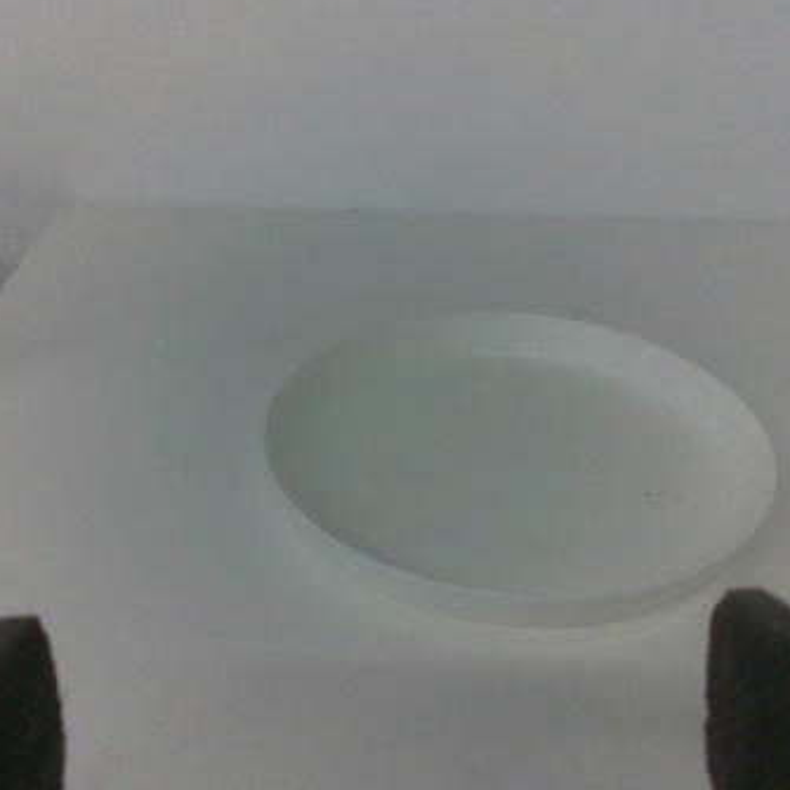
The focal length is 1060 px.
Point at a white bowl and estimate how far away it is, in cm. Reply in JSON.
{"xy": [522, 461], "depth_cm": 40.6}
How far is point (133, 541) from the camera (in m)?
0.37
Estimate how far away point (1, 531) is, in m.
0.38
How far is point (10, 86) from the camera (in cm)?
59.7
